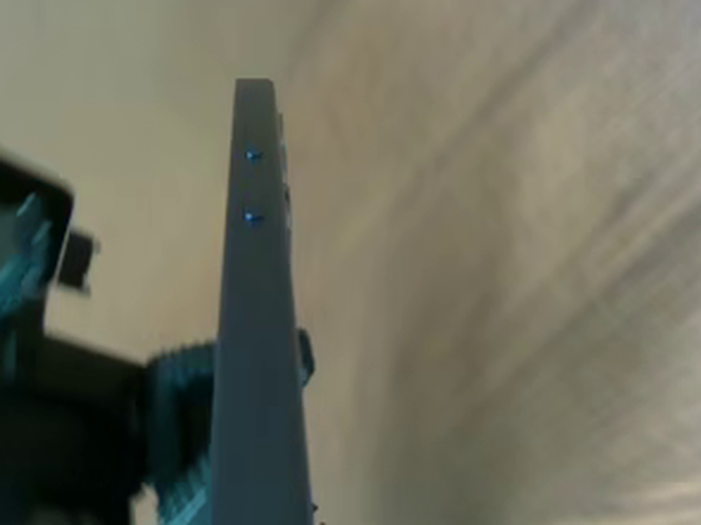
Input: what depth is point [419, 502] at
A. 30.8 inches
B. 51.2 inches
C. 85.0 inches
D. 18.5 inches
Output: D
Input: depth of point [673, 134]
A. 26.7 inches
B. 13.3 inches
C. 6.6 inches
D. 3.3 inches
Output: B
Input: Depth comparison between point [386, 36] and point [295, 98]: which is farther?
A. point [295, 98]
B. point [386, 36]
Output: A
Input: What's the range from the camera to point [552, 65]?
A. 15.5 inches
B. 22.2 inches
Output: A
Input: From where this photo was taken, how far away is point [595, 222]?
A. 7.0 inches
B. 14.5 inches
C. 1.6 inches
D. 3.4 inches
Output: B
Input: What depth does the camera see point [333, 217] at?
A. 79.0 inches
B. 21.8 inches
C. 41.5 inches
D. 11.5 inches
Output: B
